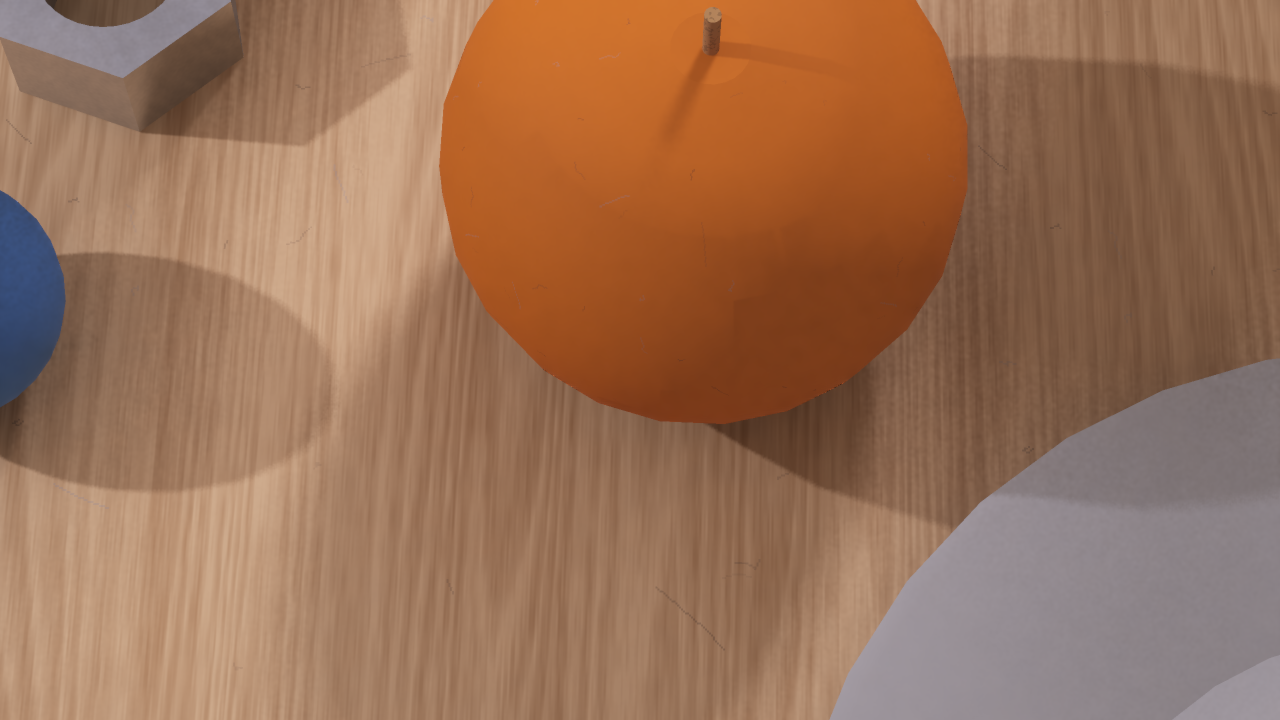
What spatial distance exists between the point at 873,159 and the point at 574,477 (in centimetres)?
8.4

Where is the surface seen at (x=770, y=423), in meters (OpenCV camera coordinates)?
(0.021, 0.010, 0.519)

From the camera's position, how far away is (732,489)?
0.514 m

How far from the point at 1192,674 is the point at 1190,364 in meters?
0.055

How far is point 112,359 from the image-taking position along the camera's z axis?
52.2cm

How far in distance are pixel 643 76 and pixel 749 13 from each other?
18 millimetres

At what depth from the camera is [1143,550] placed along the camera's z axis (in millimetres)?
498

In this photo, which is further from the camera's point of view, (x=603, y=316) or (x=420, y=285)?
(x=420, y=285)

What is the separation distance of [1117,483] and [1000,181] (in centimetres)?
6.3

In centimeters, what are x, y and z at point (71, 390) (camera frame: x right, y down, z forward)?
(-9.3, 0.5, 52.0)

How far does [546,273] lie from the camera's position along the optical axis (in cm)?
46.7

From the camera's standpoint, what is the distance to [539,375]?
521 millimetres

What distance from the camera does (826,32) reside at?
0.463m

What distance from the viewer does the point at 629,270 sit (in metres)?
0.460

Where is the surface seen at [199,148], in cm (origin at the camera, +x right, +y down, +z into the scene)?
(-7.5, -3.6, 53.6)

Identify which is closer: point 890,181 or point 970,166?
point 890,181

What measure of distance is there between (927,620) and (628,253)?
0.258 ft

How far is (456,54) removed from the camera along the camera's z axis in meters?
0.543

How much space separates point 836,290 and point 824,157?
2.0cm

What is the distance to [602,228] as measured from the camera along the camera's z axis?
1.506ft
